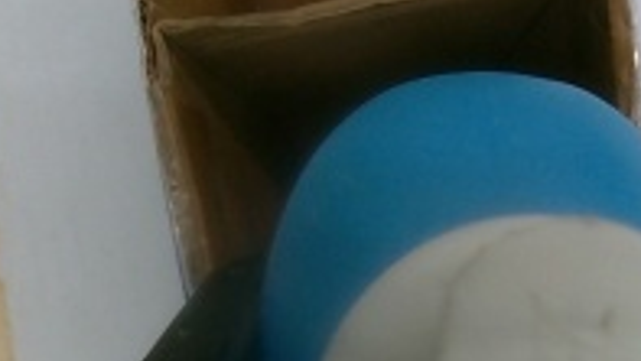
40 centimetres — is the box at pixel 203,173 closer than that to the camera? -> Yes
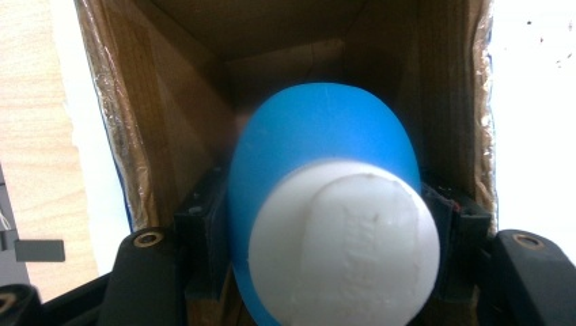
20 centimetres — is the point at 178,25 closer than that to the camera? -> Yes
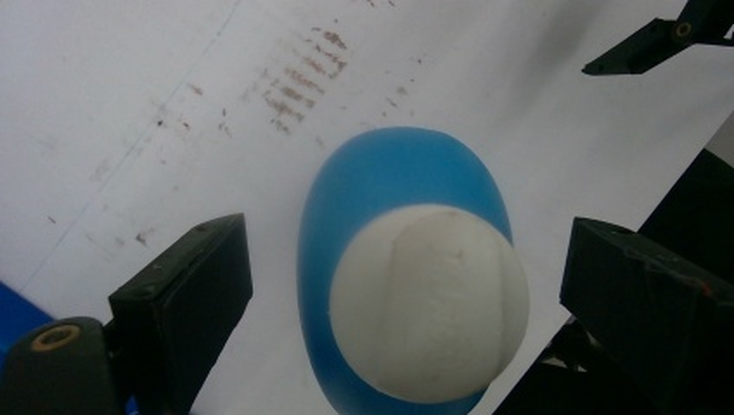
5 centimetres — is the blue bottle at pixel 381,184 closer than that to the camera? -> No
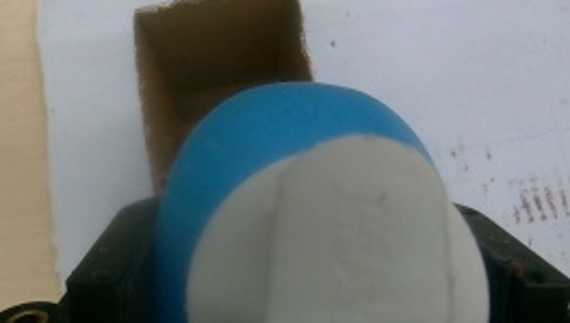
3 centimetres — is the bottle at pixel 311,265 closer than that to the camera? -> No
